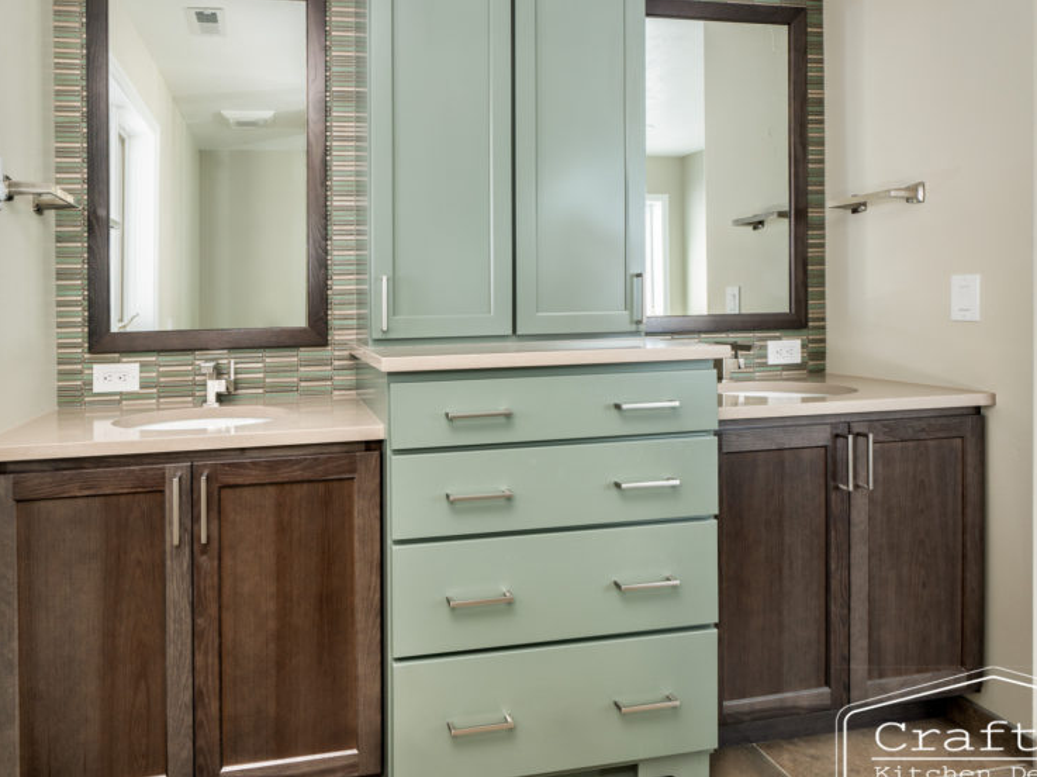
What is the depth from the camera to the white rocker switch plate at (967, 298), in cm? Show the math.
Opposite edges: (966, 273), (966, 322)
Actual size across the view ~ 13.7 cm
Size in the image = 322 - 273 = 49 px
Focal length ~ 750 px
Depth = focal length * actual size / size in the image = 750 * 13.7 / 49 = 209.7 cm
